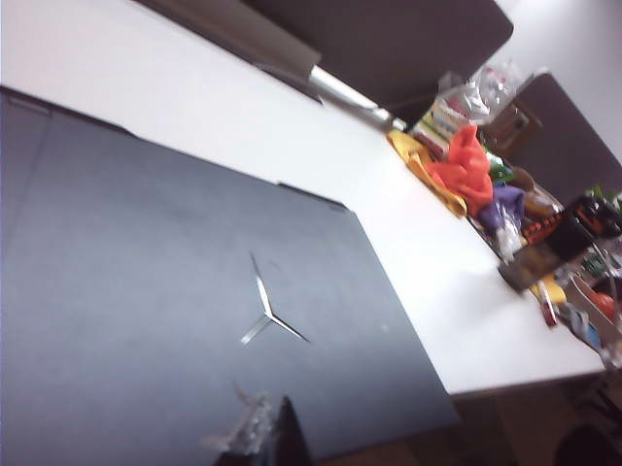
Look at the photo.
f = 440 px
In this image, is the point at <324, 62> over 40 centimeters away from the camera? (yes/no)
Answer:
yes
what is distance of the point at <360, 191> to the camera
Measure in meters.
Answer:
0.646 meters
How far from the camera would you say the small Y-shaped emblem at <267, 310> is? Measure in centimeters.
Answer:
30.2 centimeters
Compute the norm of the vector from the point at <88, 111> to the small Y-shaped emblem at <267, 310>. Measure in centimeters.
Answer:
22.2 centimeters
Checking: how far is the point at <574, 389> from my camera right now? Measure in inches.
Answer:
108.7 inches
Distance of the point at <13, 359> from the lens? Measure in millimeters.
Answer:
179 millimeters
